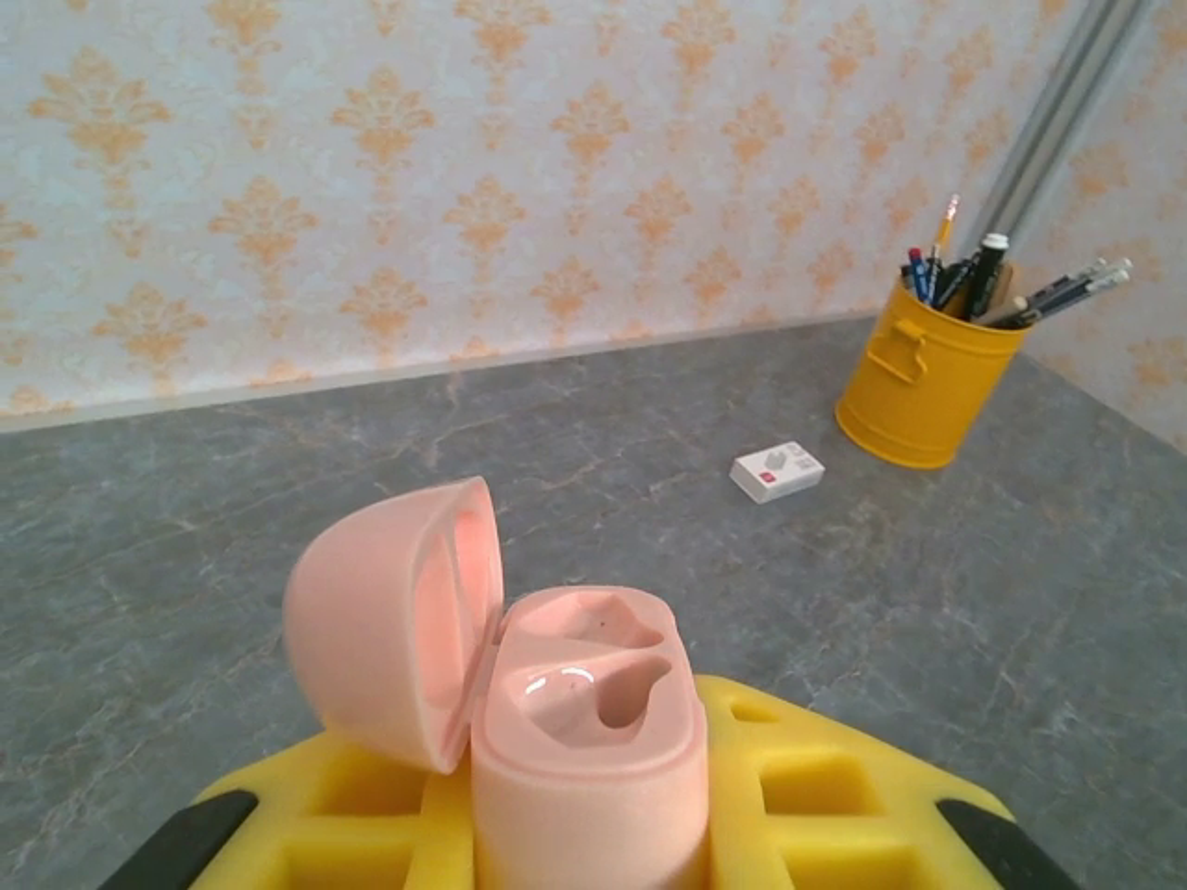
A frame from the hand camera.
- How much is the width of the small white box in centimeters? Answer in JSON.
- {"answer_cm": 3.3}
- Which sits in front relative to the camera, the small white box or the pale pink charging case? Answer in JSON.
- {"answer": "pale pink charging case"}
